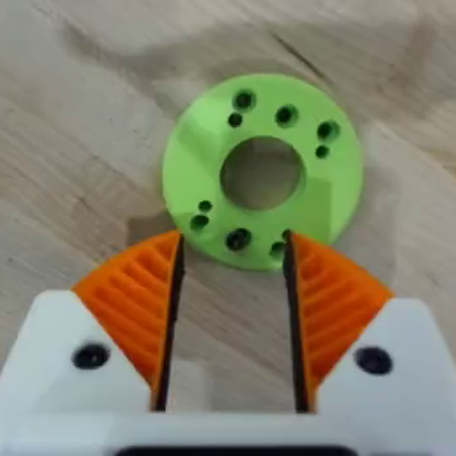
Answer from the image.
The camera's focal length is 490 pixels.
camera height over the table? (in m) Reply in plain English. It's 0.232 m up.
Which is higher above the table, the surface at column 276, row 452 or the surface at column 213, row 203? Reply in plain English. It's the surface at column 276, row 452.
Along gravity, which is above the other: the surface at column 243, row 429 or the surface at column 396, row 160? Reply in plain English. It's the surface at column 243, row 429.
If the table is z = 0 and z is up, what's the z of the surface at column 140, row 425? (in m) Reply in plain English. It's 0.158 m up.
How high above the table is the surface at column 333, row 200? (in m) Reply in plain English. It's 0.020 m up.
